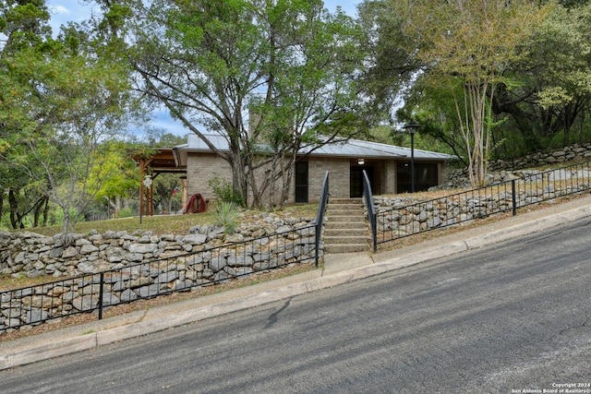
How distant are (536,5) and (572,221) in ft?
26.6

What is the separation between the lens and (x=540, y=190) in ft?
32.9

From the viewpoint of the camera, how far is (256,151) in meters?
13.2

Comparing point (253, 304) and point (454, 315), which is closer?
point (454, 315)

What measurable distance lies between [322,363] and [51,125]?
975 cm

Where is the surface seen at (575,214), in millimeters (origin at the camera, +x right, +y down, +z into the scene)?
(5866, 367, 7367)

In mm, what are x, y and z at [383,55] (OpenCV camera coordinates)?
(4056, -6498, 16188)

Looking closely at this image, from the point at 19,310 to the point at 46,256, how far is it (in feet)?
5.10

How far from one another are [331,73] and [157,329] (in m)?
8.91

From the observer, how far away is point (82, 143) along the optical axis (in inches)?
388

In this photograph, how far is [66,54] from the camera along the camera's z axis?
33.3ft

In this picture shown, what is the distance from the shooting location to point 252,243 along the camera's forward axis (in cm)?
944

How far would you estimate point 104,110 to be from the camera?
31.8 ft

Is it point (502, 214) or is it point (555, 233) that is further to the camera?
point (502, 214)

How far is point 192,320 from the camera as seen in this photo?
5.68m

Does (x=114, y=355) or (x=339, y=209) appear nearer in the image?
(x=114, y=355)

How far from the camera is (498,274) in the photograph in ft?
17.1

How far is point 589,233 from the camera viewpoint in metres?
6.34

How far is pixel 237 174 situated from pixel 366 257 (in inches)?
283

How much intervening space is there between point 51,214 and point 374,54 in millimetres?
34642

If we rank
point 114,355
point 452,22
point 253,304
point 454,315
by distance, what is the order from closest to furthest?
point 454,315
point 114,355
point 253,304
point 452,22

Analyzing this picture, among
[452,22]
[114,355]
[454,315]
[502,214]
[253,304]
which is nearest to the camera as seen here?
[454,315]

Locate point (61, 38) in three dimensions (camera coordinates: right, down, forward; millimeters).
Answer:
(-7648, -5189, 11500)
